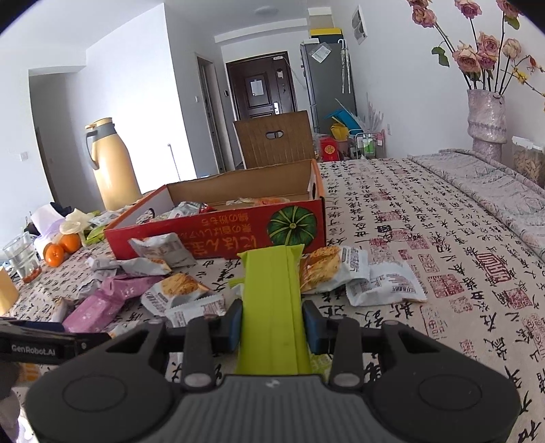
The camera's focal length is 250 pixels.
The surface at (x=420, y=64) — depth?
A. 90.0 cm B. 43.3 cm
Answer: A. 90.0 cm
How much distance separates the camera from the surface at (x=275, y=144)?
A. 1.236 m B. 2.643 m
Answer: A. 1.236 m
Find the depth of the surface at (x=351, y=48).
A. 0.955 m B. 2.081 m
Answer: B. 2.081 m
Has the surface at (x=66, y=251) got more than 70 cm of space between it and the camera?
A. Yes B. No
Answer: B. No
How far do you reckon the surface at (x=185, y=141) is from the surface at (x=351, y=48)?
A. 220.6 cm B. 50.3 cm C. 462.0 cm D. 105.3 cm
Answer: A. 220.6 cm
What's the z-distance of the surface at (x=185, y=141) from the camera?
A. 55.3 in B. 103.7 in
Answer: B. 103.7 in
